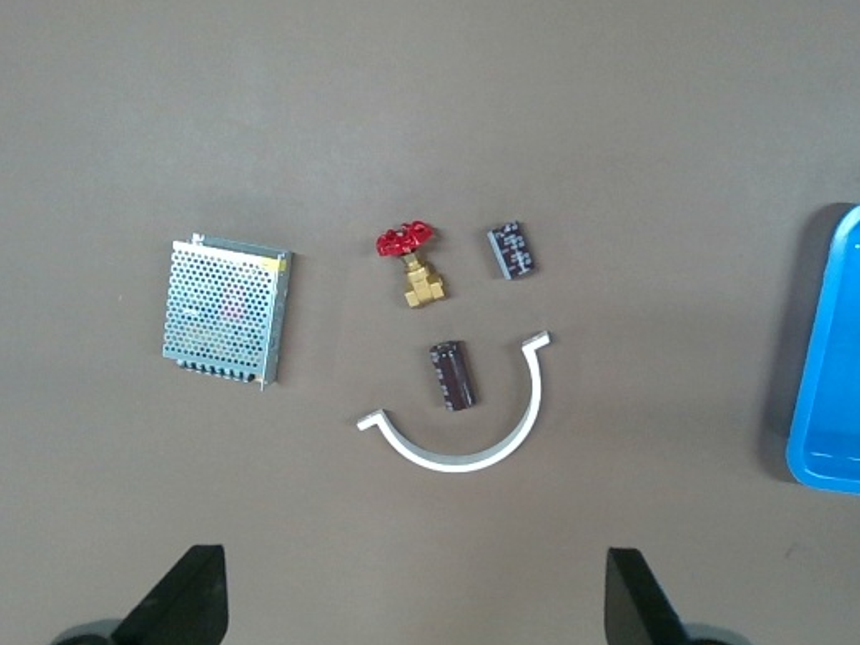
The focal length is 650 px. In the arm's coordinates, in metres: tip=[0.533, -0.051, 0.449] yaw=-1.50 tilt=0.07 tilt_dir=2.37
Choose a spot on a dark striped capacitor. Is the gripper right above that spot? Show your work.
Dark striped capacitor: pixel (448, 356)
Going straight down, the gripper lands at: (470, 339)
Offset right in the picture ≈ -0.020 m
Offset up in the picture ≈ -0.012 m
Picture right, in the arm's axes = (cos(yaw), sin(yaw)) = (cos(-1.50), sin(-1.50)) = (0.071, -0.997)
Picture up, in the arm's axes = (-sin(yaw), cos(yaw)) = (0.997, 0.071)
Move = offset right × picture right + offset up × picture up = -0.020 × (0.071, -0.997) + (-0.012) × (0.997, 0.071) = (-0.013, 0.019) m
New position = tip + move = (0.533, -0.051) + (-0.013, 0.019) = (0.520, -0.032) m
Length of the move = √((-0.013)² + 0.019²) = 0.023 m
Lined up (within 0.02 m)? 0.023 ≥ 0.02, so no
